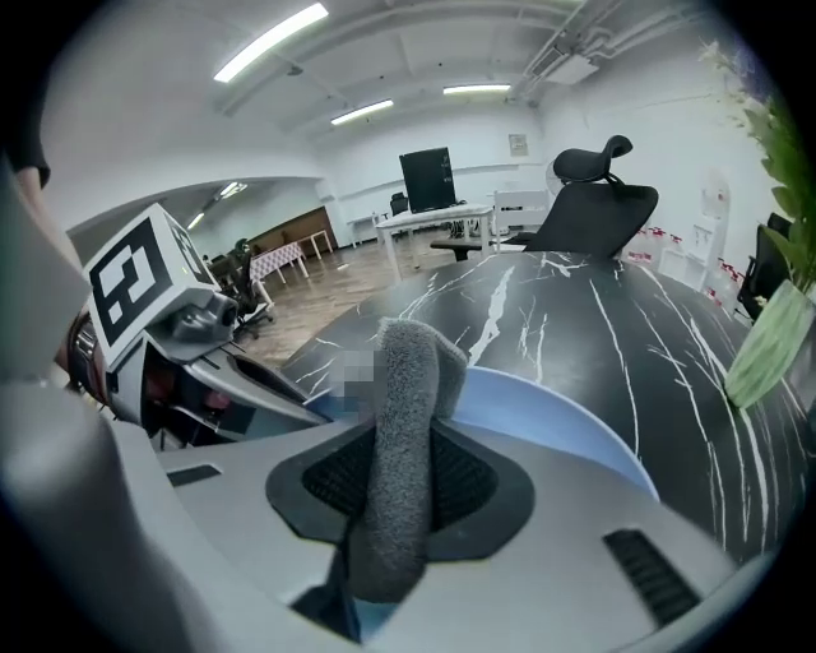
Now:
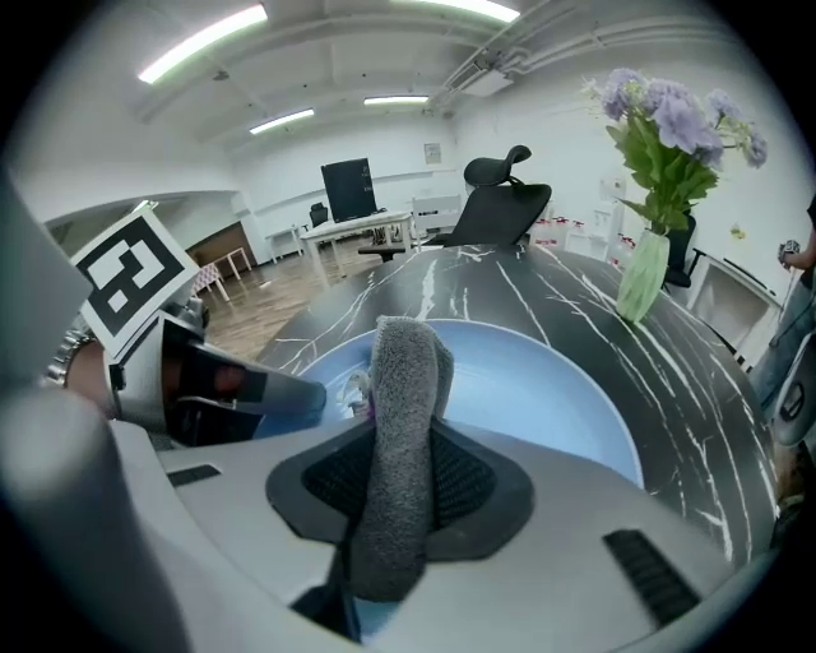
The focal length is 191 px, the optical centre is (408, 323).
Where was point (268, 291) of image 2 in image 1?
[345, 273]
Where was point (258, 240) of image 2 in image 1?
[340, 224]
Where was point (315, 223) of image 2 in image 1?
[395, 212]
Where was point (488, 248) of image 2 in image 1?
[580, 259]
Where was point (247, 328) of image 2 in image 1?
[320, 305]
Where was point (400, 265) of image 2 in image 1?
[470, 269]
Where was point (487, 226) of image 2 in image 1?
[579, 231]
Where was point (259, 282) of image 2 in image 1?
[338, 264]
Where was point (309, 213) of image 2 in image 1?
[389, 202]
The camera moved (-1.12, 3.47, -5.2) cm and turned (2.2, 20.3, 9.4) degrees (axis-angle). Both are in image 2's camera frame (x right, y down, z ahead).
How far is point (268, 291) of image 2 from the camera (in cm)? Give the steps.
In image 1: (345, 273)
Lens distortion: too large to triangulate
Depth by eye ≈ 272.3 cm
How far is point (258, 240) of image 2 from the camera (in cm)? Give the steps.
In image 1: (340, 224)
Lens distortion: too large to triangulate
Depth by eye ≈ 410.0 cm
